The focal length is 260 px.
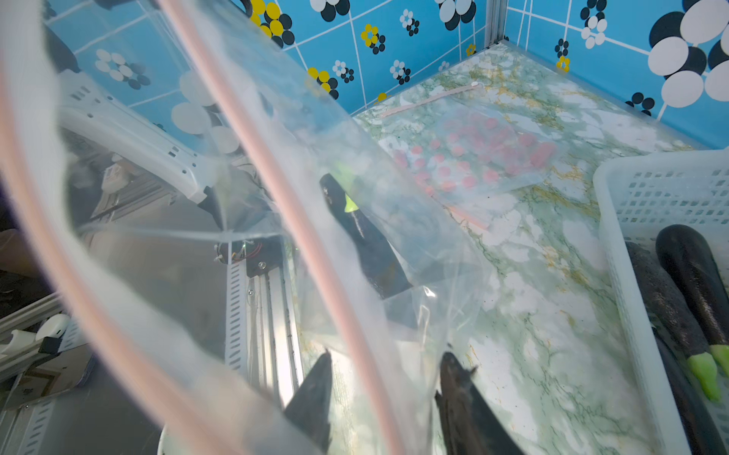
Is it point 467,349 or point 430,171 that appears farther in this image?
point 430,171

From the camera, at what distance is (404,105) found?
656 mm

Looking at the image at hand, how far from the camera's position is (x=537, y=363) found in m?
0.316

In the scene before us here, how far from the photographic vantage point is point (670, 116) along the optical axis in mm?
443

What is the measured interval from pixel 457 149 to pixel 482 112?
12.4cm

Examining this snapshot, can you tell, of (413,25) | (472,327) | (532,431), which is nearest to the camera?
(532,431)

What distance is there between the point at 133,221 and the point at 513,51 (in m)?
1.073

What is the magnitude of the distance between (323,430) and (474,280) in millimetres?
323

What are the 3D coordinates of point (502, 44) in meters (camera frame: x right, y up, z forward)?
(0.340, 0.460, 0.704)

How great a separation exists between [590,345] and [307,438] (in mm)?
384

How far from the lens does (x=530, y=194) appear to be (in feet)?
1.448

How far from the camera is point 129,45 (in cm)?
51.5

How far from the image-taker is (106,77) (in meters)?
0.536

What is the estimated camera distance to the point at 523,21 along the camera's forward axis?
639 mm

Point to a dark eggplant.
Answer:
(367, 239)

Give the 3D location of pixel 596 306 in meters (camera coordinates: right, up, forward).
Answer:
(0.285, -0.103, 0.333)

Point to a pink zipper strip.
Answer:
[299,220]

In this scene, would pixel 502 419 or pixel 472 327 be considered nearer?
pixel 502 419

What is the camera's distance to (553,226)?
1.319 feet
